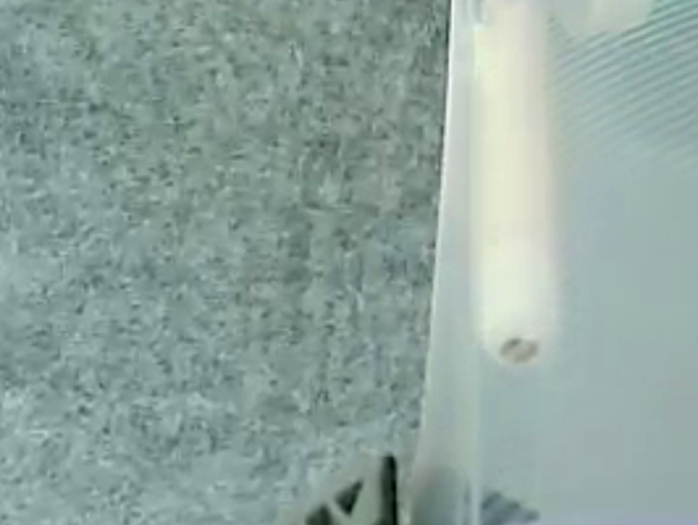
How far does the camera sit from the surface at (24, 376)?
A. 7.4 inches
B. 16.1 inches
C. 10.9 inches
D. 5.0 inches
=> C. 10.9 inches
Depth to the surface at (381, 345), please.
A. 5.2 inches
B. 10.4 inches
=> B. 10.4 inches
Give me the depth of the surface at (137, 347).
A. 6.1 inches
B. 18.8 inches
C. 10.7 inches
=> C. 10.7 inches
